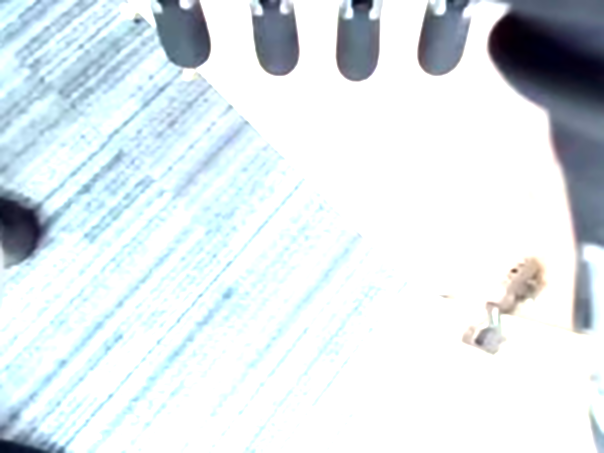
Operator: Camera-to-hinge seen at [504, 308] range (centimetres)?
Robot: 51.8 centimetres.
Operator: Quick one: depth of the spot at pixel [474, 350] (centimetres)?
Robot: 52.8 centimetres.
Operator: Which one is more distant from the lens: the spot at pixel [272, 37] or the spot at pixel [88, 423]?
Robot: The spot at pixel [88, 423].
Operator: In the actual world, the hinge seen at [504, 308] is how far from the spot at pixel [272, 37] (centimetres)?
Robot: 42.8 centimetres.
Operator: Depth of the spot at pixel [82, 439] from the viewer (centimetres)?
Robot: 57.5 centimetres.
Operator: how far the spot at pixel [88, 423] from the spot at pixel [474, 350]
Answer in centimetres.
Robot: 37.8 centimetres.
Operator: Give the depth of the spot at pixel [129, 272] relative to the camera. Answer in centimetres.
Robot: 57.9 centimetres.
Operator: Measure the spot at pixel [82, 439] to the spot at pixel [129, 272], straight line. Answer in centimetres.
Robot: 16.3 centimetres.
